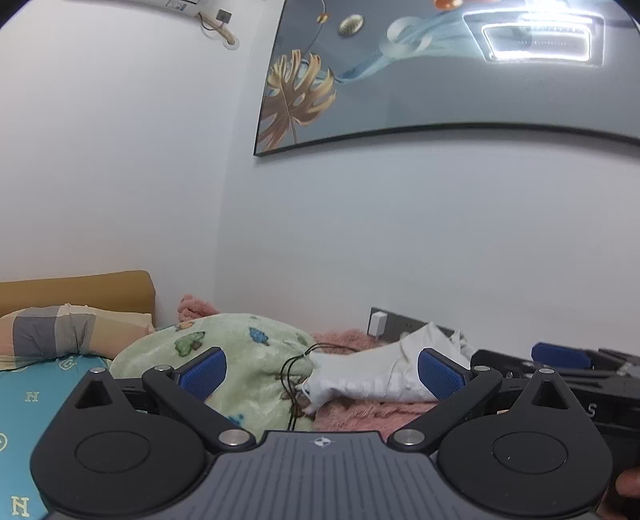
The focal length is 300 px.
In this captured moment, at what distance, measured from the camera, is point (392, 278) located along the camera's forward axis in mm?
819

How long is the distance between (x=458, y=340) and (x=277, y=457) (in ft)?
2.135

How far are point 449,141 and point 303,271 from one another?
26.08 inches

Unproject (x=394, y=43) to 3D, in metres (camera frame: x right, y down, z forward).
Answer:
(0.222, -0.709, 0.710)

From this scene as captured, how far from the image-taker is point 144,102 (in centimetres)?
107.8

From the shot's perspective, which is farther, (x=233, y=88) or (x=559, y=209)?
(x=233, y=88)

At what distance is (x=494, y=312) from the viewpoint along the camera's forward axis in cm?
61.2

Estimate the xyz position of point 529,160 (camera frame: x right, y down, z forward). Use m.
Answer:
(0.469, -0.252, 0.524)

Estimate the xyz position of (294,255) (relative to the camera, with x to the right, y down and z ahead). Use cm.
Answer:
(-10.5, -6.2, 111.6)

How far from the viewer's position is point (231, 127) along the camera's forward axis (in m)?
1.430

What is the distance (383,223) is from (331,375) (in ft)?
1.617

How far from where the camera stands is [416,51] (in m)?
0.663

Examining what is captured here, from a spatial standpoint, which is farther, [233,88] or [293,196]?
[233,88]

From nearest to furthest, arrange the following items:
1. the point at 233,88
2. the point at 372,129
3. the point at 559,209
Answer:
the point at 559,209, the point at 372,129, the point at 233,88

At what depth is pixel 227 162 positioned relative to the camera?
1.463 metres

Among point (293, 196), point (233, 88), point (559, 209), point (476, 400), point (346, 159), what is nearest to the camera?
point (476, 400)

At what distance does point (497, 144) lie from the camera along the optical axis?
57.9 cm

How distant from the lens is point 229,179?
147.4cm

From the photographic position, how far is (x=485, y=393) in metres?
0.074

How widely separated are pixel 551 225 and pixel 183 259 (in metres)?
1.479

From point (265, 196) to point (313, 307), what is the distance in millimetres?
531

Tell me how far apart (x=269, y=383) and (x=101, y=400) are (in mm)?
568

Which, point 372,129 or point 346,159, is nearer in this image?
point 372,129
